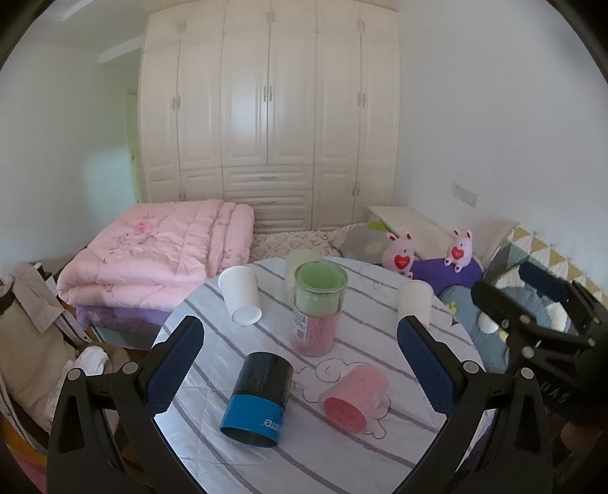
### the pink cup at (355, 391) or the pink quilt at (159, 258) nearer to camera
The pink cup at (355, 391) and the pink quilt at (159, 258) differ in depth, and the closer of them is the pink cup.

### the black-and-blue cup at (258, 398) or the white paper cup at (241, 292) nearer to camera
The black-and-blue cup at (258, 398) and the white paper cup at (241, 292) differ in depth, and the closer of them is the black-and-blue cup.

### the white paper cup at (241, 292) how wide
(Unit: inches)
To fit around the white paper cup at (241, 292), the fingers should spread 2.3 inches.

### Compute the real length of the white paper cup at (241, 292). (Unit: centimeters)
Taking its longest dimension, the white paper cup at (241, 292) measures about 10.4 centimeters.

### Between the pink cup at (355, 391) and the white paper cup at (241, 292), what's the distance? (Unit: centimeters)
Between the pink cup at (355, 391) and the white paper cup at (241, 292), the distance is 23.0 centimeters.

